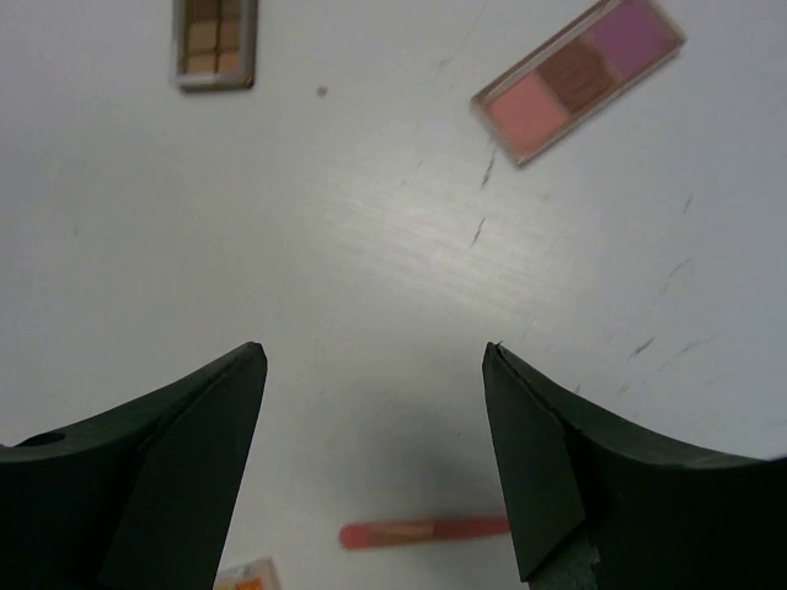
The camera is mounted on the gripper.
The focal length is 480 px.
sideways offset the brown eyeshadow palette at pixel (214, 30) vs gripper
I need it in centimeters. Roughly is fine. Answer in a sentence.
The off-center distance of the brown eyeshadow palette at pixel (214, 30) from the gripper centerline is 11cm to the left.
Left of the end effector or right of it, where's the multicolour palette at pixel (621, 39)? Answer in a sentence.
Measured against the claw, the multicolour palette at pixel (621, 39) lies right.
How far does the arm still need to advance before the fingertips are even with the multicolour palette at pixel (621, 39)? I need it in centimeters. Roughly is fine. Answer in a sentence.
The multicolour palette at pixel (621, 39) lies ahead of the gripper tips, along the gripper axis, by 19cm.
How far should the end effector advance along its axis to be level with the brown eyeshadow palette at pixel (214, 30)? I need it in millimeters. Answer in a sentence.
In the gripper's forward direction, the gap from the tips to the brown eyeshadow palette at pixel (214, 30) measures 237mm.
